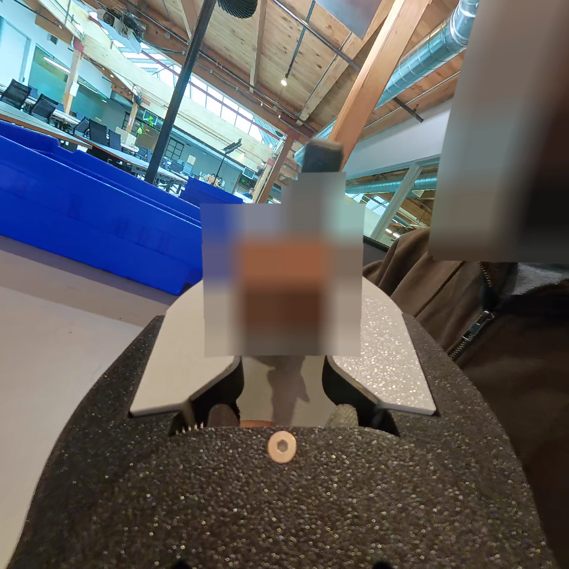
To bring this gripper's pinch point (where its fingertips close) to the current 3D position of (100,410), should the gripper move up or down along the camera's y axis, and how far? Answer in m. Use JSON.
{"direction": "down", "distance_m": 0.041}

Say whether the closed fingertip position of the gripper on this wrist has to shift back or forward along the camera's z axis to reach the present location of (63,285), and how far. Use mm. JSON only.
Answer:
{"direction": "forward", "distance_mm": 93}

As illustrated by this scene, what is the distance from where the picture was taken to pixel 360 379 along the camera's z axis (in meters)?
0.067

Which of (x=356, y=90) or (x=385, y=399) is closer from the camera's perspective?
(x=385, y=399)

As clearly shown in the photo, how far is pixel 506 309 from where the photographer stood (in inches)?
8.81

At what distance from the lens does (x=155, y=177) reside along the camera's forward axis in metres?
1.395

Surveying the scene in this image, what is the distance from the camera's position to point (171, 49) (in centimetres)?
465.8

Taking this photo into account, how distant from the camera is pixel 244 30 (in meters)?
3.803

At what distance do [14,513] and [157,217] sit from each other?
0.249 metres

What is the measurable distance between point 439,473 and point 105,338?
24.0 centimetres

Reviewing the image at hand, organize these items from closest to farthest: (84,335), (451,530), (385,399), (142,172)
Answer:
(451,530) → (385,399) → (84,335) → (142,172)

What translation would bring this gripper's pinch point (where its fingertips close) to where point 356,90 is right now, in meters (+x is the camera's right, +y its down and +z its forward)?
(0.499, -1.342, 1.517)

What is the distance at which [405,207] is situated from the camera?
173.58 inches

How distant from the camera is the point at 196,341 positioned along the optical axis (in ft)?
0.261

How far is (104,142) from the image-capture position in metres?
3.796

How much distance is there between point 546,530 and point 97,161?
668 millimetres

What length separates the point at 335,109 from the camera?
452.2 centimetres

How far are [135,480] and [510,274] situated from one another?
312mm

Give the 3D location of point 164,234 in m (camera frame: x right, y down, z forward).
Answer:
(-0.144, -0.060, 0.285)

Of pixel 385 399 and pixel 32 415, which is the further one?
pixel 32 415

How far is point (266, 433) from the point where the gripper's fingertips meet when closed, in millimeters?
101

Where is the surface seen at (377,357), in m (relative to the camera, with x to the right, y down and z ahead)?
(0.029, 0.023, 0.074)

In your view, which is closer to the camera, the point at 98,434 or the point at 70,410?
the point at 98,434

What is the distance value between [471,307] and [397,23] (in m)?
2.177

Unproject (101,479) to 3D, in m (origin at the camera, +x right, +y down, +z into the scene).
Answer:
(-0.037, 0.040, 0.048)

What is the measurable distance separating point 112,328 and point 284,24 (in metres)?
4.907

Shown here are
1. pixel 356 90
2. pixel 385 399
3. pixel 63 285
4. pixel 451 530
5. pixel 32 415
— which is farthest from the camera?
pixel 356 90
